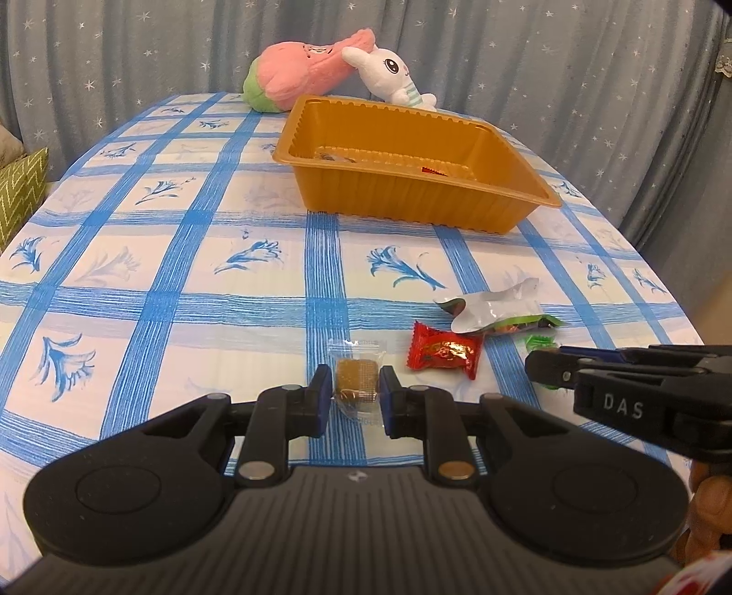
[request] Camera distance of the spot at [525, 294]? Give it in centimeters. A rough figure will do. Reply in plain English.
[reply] The range from the camera to the spot at [525, 294] is 23 centimeters.
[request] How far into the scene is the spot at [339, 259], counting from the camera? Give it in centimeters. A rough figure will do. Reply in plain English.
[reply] The spot at [339, 259] sits 27 centimeters from the camera.
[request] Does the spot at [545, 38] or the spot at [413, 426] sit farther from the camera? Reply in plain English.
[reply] Of the spot at [545, 38] and the spot at [413, 426], the camera is farther from the spot at [545, 38].
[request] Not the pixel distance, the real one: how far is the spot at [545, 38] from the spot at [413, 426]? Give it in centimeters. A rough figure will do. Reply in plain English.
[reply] Going straight from the spot at [545, 38] to the spot at [413, 426] covers 100 centimeters.
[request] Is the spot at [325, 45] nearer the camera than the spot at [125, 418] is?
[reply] No
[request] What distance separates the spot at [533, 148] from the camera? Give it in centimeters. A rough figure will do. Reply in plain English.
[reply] In camera coordinates, the spot at [533, 148] has a depth of 85 centimeters.
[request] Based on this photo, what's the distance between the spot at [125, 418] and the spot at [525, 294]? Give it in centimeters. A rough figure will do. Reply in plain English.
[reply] The actual distance between the spot at [125, 418] and the spot at [525, 294] is close to 27 centimeters.
